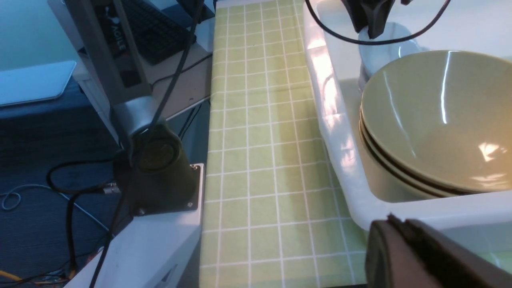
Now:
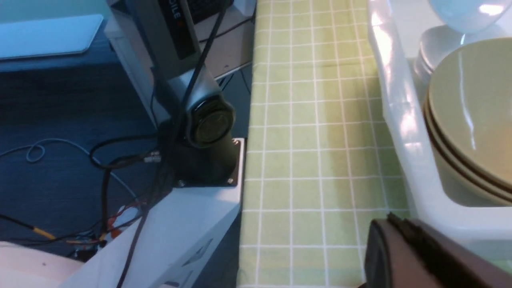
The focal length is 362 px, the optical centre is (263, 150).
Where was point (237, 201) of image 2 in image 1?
[198, 224]
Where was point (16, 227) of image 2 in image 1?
out of view
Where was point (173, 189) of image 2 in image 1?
[134, 217]
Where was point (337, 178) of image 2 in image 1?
[292, 193]
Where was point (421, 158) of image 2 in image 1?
[350, 164]
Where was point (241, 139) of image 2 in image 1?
[201, 164]
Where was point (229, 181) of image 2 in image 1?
[189, 204]
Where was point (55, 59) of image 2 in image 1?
[30, 106]
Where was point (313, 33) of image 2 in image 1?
[267, 61]
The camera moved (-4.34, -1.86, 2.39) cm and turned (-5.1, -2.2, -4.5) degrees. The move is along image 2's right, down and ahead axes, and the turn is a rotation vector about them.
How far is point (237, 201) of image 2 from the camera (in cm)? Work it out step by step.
In image 1: (198, 224)
Lens distortion: small
Corrected for the turn = (198, 224) rotated by (5.1, 2.2, 4.5) degrees = (209, 186)
Disparity in x = 209 − 237 = -28 px
Pixels from centre = 209 − 263 = -54 px
Depth = (focal length × move right − pixels from centre × move ahead) ÷ disparity = (362 × (-4.34) − (-54) × 2.39) ÷ (-28) = (-1571.08 − (-129.06)) ÷ (-28) = -1442.02 ÷ (-28) = 51.5 cm
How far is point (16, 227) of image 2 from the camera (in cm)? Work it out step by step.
In image 1: out of view, so can't triangulate
Estimated depth ≈ 148.3 cm
